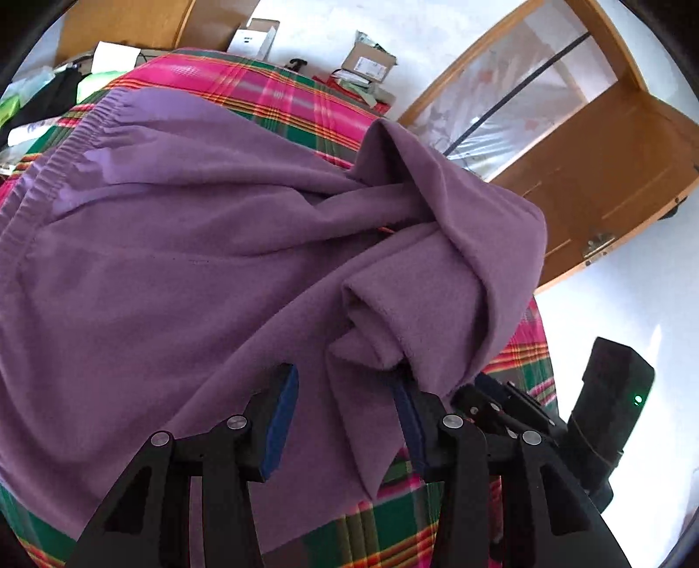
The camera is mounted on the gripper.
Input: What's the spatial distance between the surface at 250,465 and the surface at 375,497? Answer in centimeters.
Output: Roughly 10.5 cm.
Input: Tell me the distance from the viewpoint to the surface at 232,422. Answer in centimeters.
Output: Roughly 7.8 cm.
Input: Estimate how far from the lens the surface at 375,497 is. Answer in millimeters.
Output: Roughly 128 mm.
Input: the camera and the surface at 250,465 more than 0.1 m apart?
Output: No.
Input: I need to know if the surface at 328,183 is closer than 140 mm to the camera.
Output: No.
